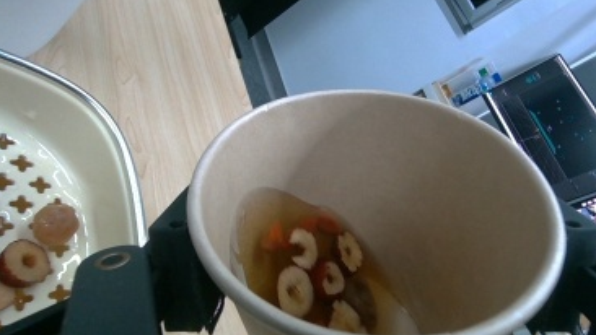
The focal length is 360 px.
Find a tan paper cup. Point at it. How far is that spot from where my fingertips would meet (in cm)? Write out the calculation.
Where the fingertips would meet: at (354, 183), depth ≈ 11.2 cm
Tan paper cup: at (440, 194), depth ≈ 10.3 cm
Ahead = object depth − fingertip depth = 10.3 − 11.2 = -0.9 cm
Right of the fingertips ≈ 2.4 cm
Down from the fingertips ≈ 0.3 cm
Distance = √(ahead² + right² + down²) = √((-0.9)² + 2.4² + 0.3²) = 2.6 cm
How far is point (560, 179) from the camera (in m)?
1.476
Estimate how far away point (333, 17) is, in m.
1.606
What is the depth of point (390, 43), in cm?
147.0
